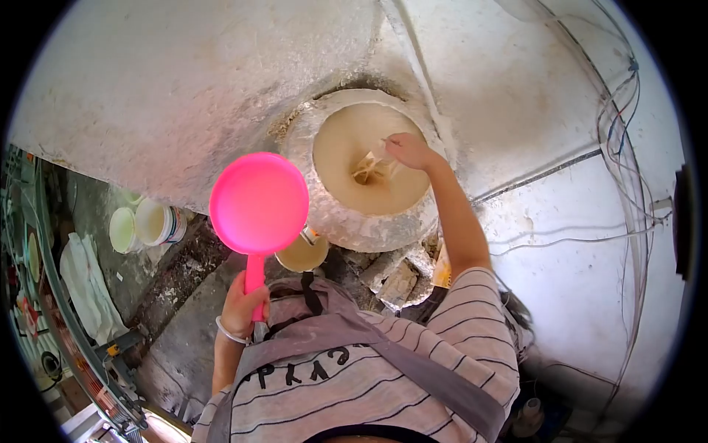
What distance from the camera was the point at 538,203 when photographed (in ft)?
1.668

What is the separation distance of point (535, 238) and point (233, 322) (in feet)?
2.952

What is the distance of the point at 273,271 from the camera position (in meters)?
1.281

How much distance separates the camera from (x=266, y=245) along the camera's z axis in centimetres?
37.0

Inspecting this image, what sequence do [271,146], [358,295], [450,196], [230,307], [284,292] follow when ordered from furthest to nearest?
[358,295]
[271,146]
[284,292]
[450,196]
[230,307]

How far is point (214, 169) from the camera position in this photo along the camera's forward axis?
51.7 centimetres

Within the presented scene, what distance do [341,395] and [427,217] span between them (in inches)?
21.29

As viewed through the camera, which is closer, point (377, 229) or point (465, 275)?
point (465, 275)

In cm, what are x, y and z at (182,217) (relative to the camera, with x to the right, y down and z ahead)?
(-96.1, -3.6, 109.1)

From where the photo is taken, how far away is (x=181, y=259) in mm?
1244

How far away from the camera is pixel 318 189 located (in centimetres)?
56.1

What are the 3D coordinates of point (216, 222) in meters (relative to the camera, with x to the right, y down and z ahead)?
(-0.229, -0.001, 0.359)

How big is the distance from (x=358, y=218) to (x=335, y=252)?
2.679 ft

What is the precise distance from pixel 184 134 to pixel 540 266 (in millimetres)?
1158

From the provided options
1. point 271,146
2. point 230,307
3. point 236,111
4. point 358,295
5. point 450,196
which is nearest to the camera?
point 230,307

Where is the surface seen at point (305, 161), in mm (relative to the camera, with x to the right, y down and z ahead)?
(-104, -157, 565)

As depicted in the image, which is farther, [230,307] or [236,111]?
[236,111]

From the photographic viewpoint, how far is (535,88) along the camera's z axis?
289mm

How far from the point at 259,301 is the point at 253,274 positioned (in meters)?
0.049

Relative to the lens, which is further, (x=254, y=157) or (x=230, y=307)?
(x=254, y=157)

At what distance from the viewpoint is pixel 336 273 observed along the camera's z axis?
1370mm

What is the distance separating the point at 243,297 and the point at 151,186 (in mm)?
312

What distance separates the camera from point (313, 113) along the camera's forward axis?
1.997 ft
